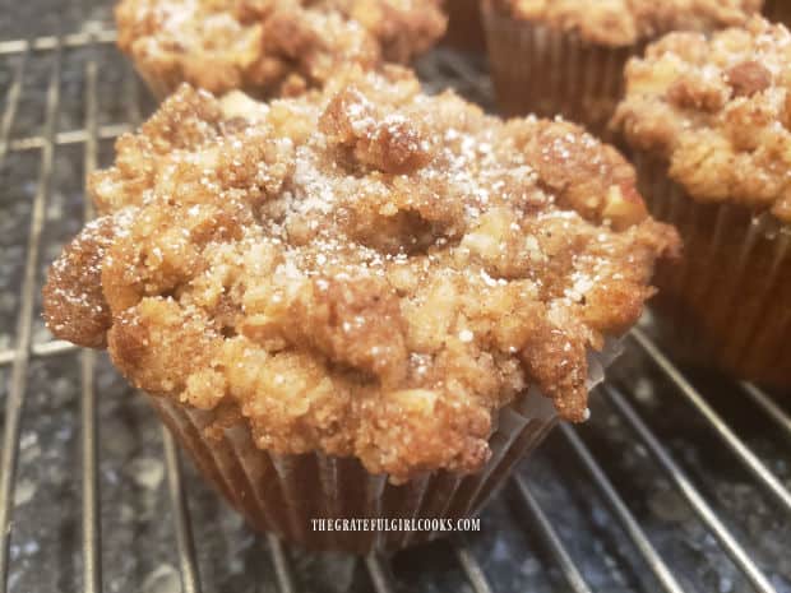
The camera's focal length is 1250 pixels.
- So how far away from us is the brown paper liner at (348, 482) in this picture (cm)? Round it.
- 17 cm
